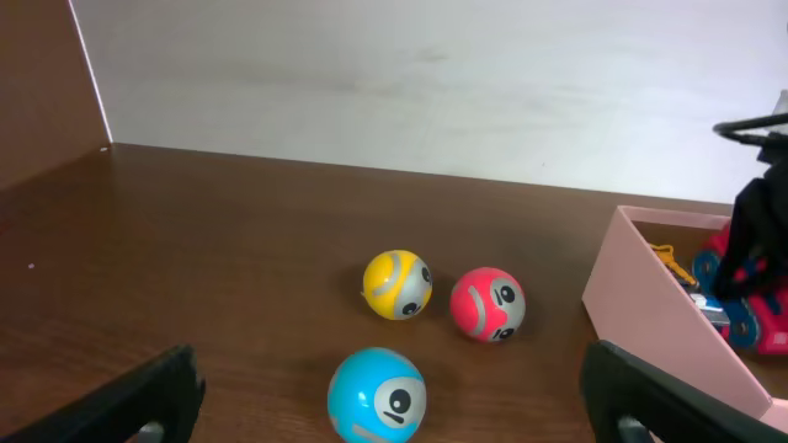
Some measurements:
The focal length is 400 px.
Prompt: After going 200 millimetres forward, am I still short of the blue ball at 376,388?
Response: no

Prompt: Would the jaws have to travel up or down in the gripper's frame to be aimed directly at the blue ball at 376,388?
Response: down

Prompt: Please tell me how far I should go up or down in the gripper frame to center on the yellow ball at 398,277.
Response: down: 109 millimetres

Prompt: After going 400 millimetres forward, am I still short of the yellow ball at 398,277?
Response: no

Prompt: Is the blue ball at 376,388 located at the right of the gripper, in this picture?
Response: no

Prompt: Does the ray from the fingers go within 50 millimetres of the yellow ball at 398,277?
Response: no

